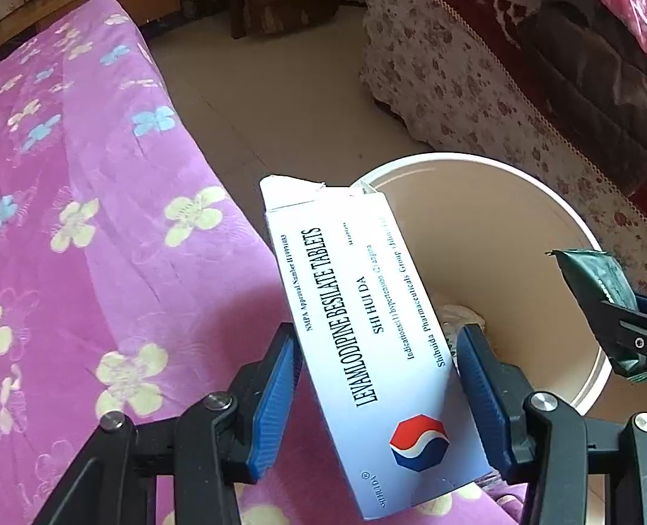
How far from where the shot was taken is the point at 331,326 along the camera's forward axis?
0.11 metres

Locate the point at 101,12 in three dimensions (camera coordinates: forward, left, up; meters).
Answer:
(0.372, 0.350, 0.354)

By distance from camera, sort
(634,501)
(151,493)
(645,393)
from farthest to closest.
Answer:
(645,393), (151,493), (634,501)

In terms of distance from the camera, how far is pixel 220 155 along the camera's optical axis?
82.1cm

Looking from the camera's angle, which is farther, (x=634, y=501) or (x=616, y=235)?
(x=616, y=235)

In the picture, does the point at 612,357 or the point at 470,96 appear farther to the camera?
the point at 470,96

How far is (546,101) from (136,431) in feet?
1.80

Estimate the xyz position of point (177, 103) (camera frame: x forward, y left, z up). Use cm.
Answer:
(93.9, 44.1, 44.8)

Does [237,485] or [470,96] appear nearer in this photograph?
[237,485]

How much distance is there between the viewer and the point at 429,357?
0.347ft

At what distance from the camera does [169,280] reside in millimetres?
163

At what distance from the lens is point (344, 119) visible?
872mm

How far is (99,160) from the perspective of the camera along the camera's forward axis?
0.21 metres

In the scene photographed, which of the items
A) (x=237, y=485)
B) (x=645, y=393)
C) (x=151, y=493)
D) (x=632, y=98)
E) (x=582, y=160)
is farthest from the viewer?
(x=645, y=393)

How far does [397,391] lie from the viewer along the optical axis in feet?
0.33

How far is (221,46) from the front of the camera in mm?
1113

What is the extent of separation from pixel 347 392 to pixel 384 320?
0.98 inches

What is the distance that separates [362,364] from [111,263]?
0.14m

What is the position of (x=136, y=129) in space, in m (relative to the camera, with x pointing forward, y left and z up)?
(0.222, 0.135, 0.089)

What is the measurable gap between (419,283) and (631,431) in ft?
0.26

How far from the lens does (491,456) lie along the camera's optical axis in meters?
0.07

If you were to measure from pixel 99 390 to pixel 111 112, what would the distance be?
0.684 feet

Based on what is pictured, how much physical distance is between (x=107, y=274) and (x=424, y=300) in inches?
6.02
